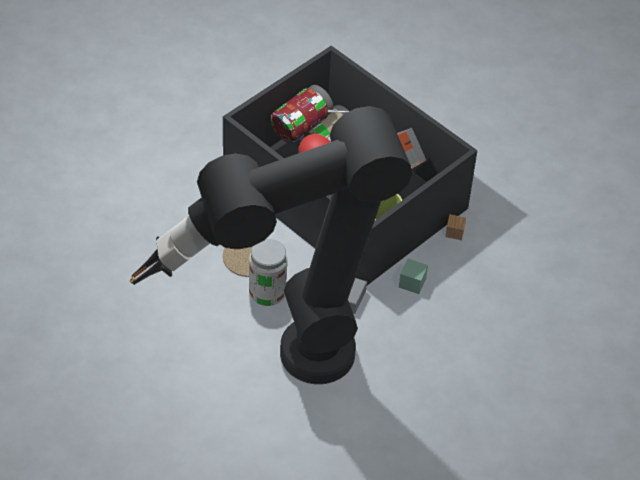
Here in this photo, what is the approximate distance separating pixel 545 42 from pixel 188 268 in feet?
3.301

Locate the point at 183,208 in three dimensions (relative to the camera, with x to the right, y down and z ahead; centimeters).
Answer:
(-27.1, -6.3, 334.8)

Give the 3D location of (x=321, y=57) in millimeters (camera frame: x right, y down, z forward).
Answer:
(3, -369, 3404)

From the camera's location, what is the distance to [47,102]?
352.4 cm

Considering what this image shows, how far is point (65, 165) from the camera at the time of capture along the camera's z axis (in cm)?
341.0

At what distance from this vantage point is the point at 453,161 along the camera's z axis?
3.310 metres

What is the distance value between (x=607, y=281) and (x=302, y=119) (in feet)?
2.218

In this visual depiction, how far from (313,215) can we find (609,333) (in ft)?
1.985

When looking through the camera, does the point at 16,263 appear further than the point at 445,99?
No

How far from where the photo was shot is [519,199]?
11.153ft

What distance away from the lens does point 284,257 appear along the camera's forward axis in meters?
3.116

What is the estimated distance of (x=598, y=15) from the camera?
12.372 feet

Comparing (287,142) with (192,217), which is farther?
(287,142)

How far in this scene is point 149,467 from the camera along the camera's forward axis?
9.685ft

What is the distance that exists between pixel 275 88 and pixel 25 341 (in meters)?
0.706

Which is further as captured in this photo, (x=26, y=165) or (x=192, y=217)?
(x=26, y=165)

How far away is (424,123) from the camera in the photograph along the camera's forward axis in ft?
10.869
